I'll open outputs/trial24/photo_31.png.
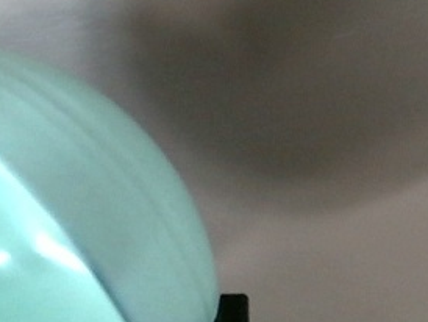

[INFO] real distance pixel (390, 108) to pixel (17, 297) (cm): 14.3
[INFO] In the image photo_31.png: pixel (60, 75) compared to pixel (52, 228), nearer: pixel (60, 75)
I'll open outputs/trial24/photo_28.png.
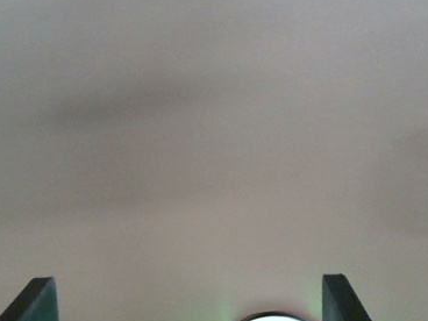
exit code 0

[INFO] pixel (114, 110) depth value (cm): 55.1
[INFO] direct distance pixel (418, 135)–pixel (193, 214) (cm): 30.9
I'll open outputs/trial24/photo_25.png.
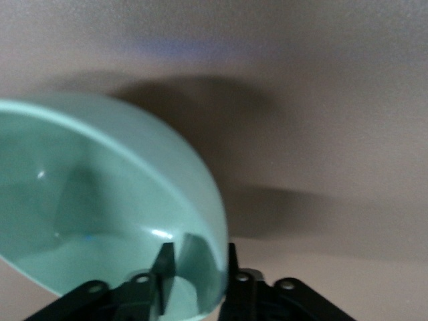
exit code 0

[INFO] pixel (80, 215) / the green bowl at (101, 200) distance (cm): 1.8
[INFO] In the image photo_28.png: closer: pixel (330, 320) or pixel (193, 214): pixel (330, 320)
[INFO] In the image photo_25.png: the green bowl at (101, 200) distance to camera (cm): 19.1
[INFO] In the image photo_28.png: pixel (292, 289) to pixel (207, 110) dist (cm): 31.8
